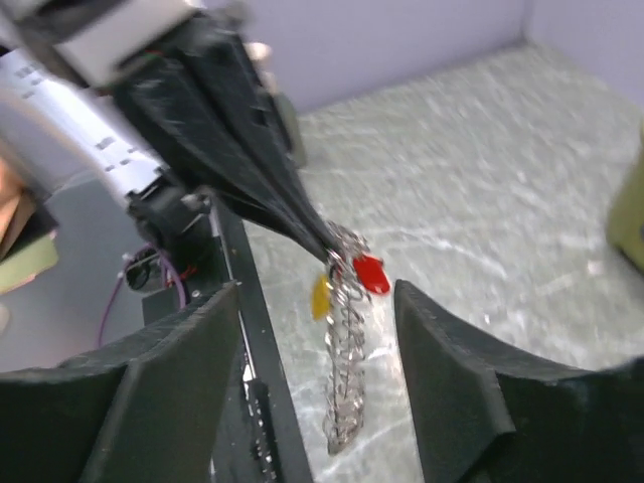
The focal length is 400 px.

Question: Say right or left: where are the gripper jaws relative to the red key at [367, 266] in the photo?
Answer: left

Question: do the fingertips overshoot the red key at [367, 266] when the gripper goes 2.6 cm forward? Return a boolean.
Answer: False

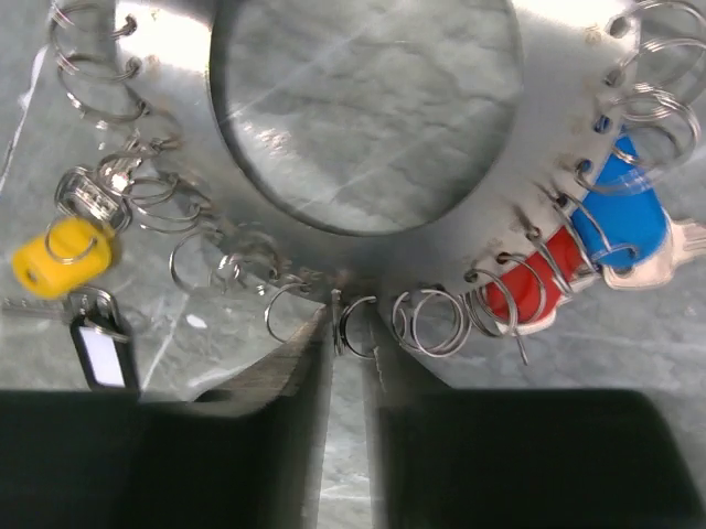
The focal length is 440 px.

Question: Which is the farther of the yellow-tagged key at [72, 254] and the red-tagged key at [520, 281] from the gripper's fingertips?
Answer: yellow-tagged key

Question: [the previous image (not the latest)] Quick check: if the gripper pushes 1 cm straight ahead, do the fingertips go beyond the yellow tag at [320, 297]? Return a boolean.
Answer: False

